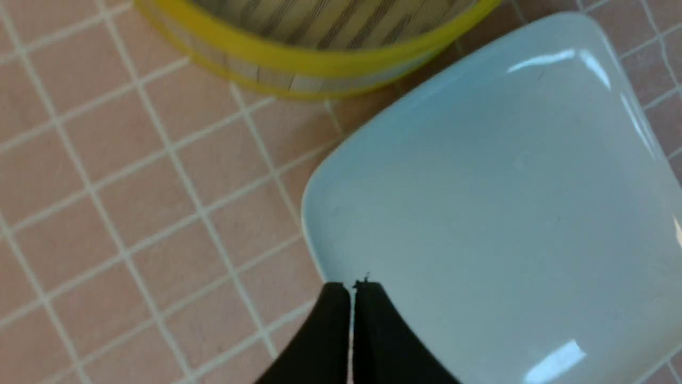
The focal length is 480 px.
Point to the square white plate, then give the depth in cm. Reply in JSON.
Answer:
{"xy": [479, 186], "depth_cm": 31.1}

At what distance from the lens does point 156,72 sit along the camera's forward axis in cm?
27.8

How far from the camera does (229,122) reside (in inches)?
11.25

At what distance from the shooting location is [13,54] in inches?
10.33

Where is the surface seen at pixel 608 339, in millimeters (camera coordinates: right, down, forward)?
(181, 96, 330)

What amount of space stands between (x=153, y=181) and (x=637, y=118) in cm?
30.9

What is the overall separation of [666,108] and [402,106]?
0.206 m

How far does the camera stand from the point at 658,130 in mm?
346

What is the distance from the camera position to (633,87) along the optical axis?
0.342m

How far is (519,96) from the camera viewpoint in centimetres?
31.6

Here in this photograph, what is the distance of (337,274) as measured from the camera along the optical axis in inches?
11.12

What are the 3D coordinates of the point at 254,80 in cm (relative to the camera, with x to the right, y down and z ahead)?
(-4.7, -6.3, 25.7)

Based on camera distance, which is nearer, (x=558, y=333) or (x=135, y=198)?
(x=135, y=198)

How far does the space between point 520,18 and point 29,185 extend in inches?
12.48

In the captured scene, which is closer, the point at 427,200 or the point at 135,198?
the point at 135,198

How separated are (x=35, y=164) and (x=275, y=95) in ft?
0.448

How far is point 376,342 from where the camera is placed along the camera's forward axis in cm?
8.7
